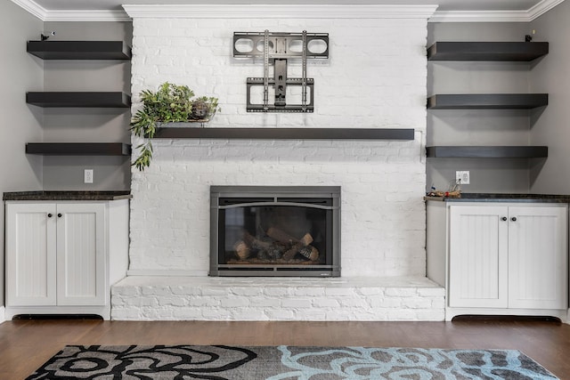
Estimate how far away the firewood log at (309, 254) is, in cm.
390.2
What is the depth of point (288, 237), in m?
3.918
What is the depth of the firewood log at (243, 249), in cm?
390.2
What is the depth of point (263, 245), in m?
3.910
